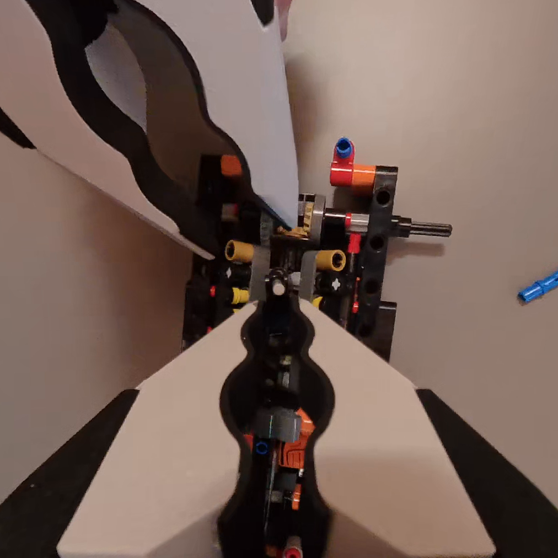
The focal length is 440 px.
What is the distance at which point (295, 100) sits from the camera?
0.645ft

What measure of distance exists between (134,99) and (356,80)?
0.088 meters

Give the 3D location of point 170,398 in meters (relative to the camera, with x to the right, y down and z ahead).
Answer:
(-0.022, 0.025, 0.089)

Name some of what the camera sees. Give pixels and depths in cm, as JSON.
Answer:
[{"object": "loose blue pin", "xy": [550, 281], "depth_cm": 17.2}, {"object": "model", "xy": [374, 252], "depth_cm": 16.3}]

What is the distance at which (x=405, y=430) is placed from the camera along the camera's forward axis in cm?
8.1

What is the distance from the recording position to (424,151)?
0.187 m

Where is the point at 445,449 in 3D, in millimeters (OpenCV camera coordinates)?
(30, 31, 77)

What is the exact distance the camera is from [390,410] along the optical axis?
86 millimetres

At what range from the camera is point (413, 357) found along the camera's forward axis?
0.606ft

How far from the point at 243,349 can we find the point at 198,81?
6.8 centimetres

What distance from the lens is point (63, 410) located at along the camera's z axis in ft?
0.693

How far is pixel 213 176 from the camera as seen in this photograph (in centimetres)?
17.7

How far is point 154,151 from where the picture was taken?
207mm

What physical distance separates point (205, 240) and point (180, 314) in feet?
0.185
